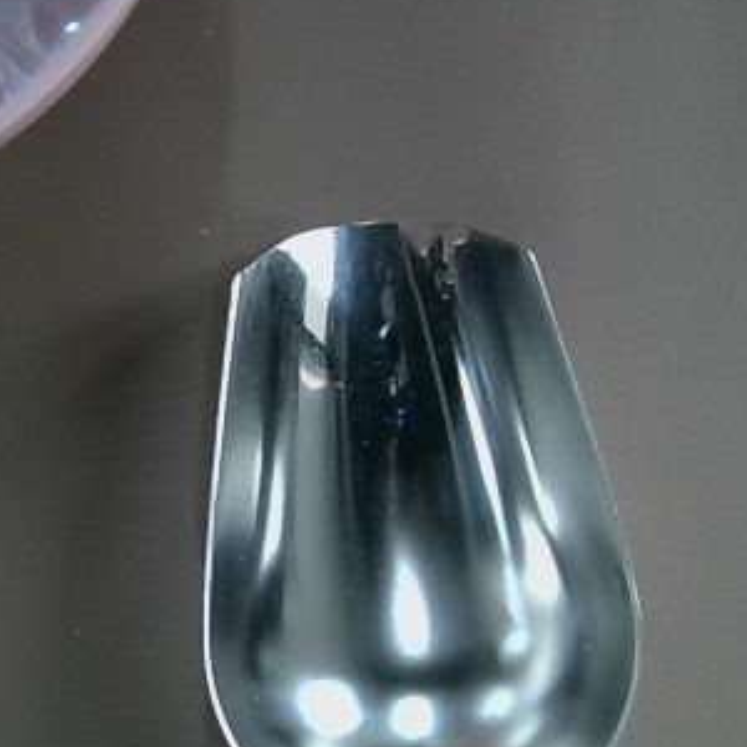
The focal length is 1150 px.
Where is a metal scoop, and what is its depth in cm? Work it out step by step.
Position in the image: (422, 633)
Edge pixels: (207, 669), (636, 669)
Size in the image = 636 - 207 = 429 px
Physical size ≈ 9.6 cm
Depth = focal length × physical size / size in the image = 1150 × 9.6 / 429 = 25.7 cm
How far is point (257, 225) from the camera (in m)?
0.28
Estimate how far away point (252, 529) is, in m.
0.27
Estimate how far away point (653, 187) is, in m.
0.28
